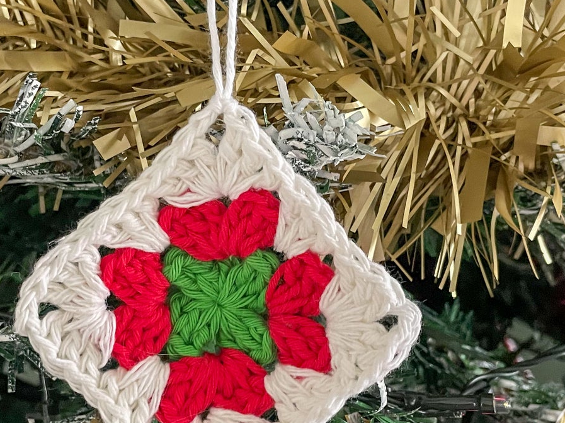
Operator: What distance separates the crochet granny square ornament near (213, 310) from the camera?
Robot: Roughly 21.3 centimeters
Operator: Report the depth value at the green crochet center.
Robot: Roughly 21.3 centimeters
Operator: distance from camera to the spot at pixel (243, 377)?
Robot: Roughly 21.3 centimeters
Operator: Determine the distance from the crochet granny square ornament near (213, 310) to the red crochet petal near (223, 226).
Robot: Roughly 1.9 centimeters
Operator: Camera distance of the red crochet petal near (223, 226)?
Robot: Roughly 21.0 centimeters
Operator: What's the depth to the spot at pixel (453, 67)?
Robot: Roughly 21.6 centimeters
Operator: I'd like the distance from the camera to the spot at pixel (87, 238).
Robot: Roughly 20.6 centimeters
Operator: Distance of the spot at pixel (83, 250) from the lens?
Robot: Roughly 20.7 centimeters
